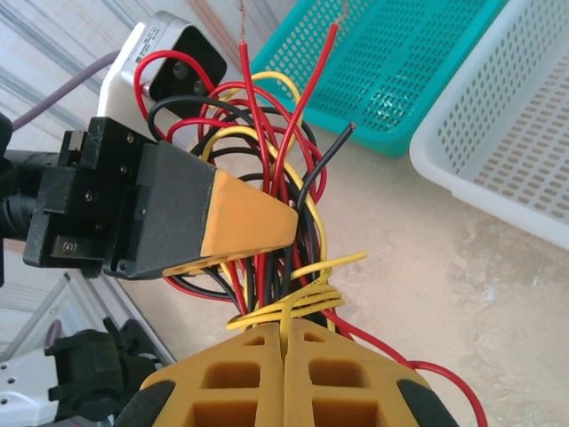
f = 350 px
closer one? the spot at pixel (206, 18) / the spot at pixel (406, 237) spot at pixel (406, 237)
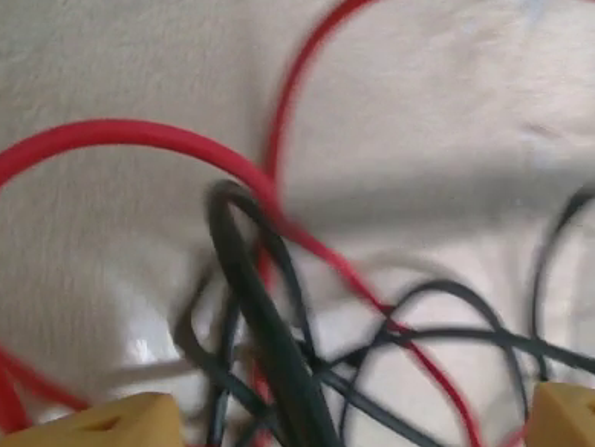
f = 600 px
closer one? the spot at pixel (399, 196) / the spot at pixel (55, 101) spot at pixel (55, 101)
